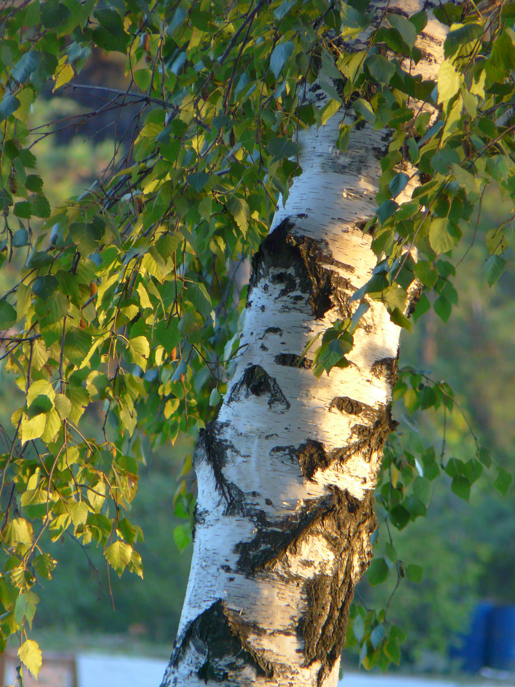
Q: Any idea how far the green leaf at column 110, row 31 is from the serrated leaf at column 31, row 656 (centimeters)? Reply in plain English.
A: It comes to 78.8 centimeters.
Q: Along the viewing direction, how far away is the serrated leaf at column 31, row 656 (centimeters)? Reply in plain English.
A: That's 106.2 centimeters.
Q: depth from camera for the green leaf at column 110, row 31
Measure in centimeters. Reply in plain English.
A: I'd say 97.5 centimeters.
